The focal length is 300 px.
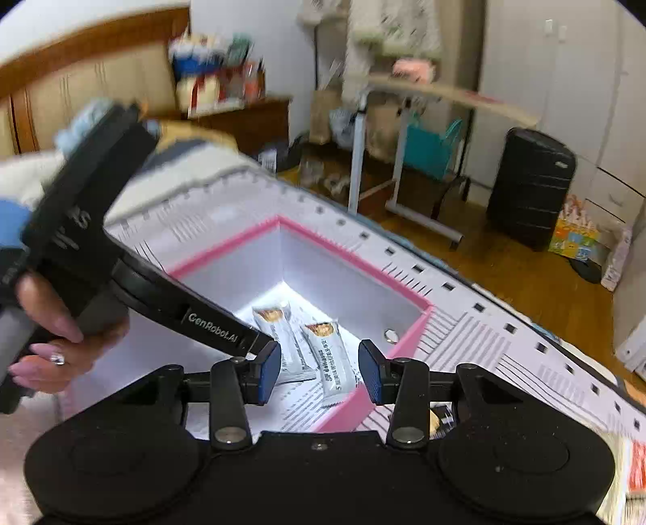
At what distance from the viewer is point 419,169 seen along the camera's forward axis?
129.9cm

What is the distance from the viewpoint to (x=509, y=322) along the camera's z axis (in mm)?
361

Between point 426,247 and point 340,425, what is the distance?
3.646 feet

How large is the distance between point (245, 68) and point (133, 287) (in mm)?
1365

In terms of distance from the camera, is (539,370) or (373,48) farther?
(373,48)

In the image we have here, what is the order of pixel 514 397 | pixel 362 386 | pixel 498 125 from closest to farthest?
pixel 514 397, pixel 362 386, pixel 498 125

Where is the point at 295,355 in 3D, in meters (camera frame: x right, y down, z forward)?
(-0.024, 0.078, 0.309)

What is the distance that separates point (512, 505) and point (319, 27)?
6.676 ft

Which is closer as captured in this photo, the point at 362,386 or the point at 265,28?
the point at 362,386

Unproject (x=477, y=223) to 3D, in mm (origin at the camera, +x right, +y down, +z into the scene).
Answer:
(802, -289, 1355)

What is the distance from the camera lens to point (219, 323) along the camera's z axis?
0.159 m

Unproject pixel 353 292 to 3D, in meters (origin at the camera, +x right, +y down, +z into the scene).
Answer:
(0.036, 0.012, 0.316)

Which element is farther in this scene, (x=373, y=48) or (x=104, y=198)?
(x=373, y=48)

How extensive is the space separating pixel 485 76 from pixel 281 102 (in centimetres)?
99.9

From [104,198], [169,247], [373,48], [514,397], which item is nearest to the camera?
[514,397]

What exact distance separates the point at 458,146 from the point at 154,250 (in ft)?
4.875

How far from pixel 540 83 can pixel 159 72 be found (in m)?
1.699

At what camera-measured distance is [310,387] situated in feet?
0.998

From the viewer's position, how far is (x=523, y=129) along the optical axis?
1.024 meters

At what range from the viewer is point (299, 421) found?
0.900 ft

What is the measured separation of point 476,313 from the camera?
1.233ft

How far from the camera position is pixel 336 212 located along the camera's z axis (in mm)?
564

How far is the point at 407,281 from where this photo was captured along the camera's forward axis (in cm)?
42.3
